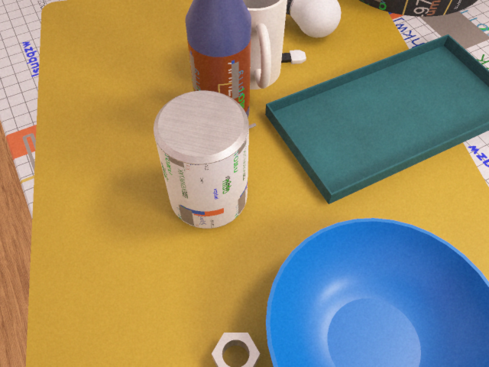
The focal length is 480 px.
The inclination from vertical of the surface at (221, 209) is 0 deg.
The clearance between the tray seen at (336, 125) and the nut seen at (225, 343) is 149 mm.
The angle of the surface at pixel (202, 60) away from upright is 0 deg.
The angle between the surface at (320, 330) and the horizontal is 8 deg.
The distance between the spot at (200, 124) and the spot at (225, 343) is 170 mm.
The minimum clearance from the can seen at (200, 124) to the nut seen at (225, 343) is 99 mm.
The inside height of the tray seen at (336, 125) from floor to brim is 15 mm.
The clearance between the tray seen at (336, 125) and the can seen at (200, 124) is 61 mm.
